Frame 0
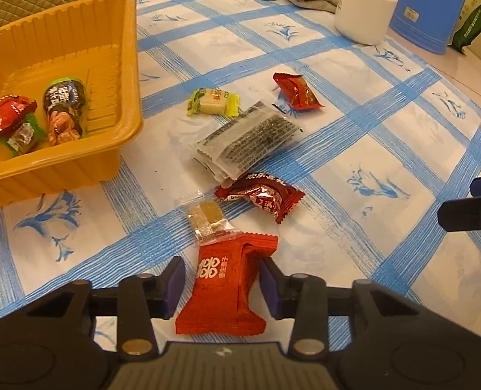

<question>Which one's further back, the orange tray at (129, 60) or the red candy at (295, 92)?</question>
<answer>The red candy.</answer>
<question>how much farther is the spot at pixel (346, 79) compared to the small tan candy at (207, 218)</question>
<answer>120 mm.</answer>
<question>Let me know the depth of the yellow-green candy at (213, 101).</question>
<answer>240 mm.</answer>
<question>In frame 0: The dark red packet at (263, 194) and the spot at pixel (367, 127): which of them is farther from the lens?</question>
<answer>The spot at pixel (367, 127).</answer>
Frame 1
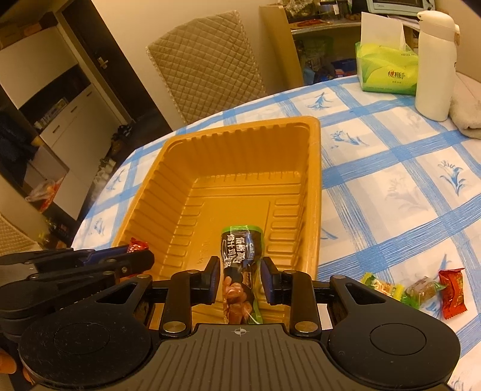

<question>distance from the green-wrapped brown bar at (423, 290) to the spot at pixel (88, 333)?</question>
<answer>219 mm.</answer>
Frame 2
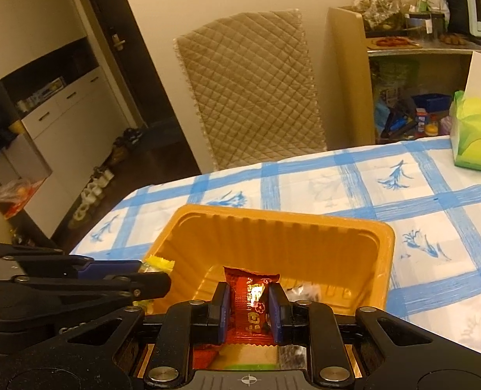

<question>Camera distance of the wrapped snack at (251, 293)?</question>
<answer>139 mm.</answer>
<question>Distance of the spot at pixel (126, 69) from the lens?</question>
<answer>2701 mm.</answer>
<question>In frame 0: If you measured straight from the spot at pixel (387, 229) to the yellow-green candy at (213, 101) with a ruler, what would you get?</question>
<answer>174 mm.</answer>
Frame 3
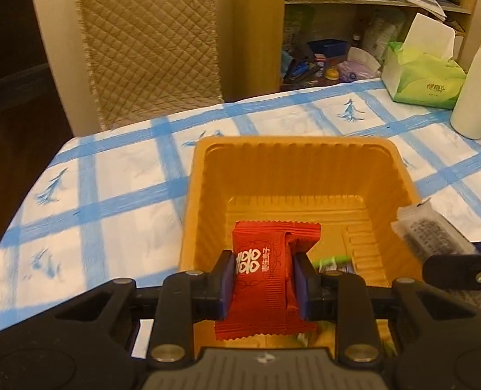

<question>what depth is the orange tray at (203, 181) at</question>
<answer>299 mm.</answer>
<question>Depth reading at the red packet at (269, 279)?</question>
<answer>137 mm.</answer>
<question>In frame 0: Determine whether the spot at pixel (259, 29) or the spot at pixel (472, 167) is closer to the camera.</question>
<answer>The spot at pixel (472, 167).</answer>
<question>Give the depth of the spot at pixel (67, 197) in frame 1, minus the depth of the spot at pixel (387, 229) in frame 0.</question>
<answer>1417 mm.</answer>
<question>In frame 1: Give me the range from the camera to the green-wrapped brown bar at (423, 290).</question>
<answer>134 mm.</answer>
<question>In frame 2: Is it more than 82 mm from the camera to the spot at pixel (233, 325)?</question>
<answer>Yep.</answer>
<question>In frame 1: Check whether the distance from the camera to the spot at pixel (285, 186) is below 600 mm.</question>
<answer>Yep.</answer>
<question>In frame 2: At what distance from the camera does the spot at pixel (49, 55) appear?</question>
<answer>1901 mm.</answer>
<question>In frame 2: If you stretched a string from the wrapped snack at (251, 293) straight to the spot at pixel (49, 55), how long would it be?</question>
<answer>2727 mm.</answer>
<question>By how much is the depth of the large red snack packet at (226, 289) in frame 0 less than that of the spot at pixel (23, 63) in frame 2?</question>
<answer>1459 mm.</answer>
